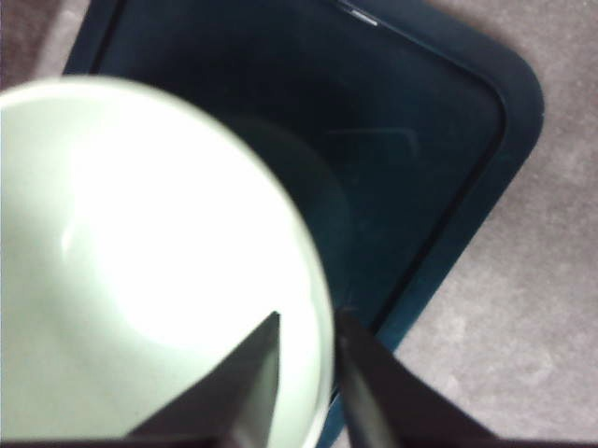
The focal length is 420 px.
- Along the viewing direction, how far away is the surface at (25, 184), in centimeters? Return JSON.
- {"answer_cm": 13.3}
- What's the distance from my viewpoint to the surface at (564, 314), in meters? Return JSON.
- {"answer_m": 0.154}
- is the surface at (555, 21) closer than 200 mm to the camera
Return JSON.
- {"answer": true}
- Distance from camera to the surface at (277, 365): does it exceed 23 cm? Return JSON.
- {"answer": false}
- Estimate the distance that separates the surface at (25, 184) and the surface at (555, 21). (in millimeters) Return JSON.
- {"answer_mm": 177}
